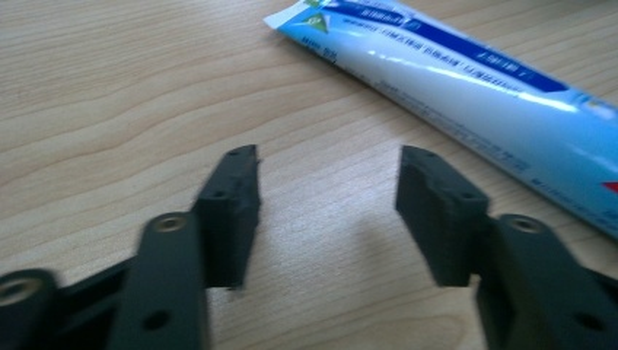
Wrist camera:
* **the toothpaste tube near (467, 88) or the spot at pixel (266, 83) in front:** The toothpaste tube near (467, 88)
* **the spot at pixel (235, 226) or the spot at pixel (209, 172) in front:** The spot at pixel (235, 226)
* **the spot at pixel (165, 200) or the spot at pixel (42, 44) in front:** The spot at pixel (165, 200)
* **camera range to the spot at pixel (439, 95):** 12.6 cm
* **the spot at pixel (111, 228) distance from lens:** 11.6 cm
* **the spot at pixel (235, 226) to the toothpaste tube near (467, 88) dist:** 10.1 cm
